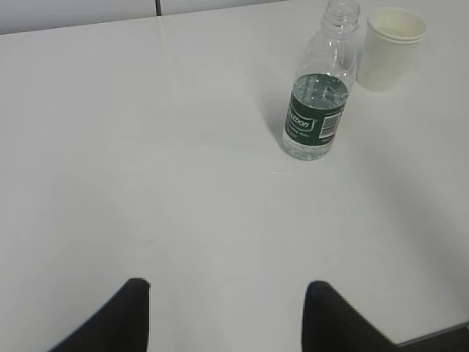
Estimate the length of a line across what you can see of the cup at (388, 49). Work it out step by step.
Actual span ≈ 6.4 cm
Edge pixels: (365, 38), (411, 61)
Span in pixels = √((411 − 365)² + (61 − 38)²) = 51 px
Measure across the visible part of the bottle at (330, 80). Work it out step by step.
Actual span ≈ 5.5 cm
Edge pixels: (297, 69), (351, 88)
Span in pixels = √((351 − 297)² + (88 − 69)²) = 57 px
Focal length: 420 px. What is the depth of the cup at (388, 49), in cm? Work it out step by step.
Depth = focal length × actual span ÷ span in pixels = 420 × 6.4 ÷ 51 = 52.7 cm
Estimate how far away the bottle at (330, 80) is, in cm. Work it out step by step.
Depth = focal length × actual span ÷ span in pixels = 420 × 5.5 ÷ 57 = 40.5 cm
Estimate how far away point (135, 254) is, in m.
0.392
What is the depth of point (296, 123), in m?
0.432
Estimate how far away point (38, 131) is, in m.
0.493
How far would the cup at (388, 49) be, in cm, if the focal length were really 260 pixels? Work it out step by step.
Depth = focal length × actual span ÷ span in pixels = 260 × 6.4 ÷ 51 = 32.6 cm
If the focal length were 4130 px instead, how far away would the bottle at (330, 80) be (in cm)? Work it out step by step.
Depth = focal length × actual span ÷ span in pixels = 4130 × 5.5 ÷ 57 = 398.5 cm
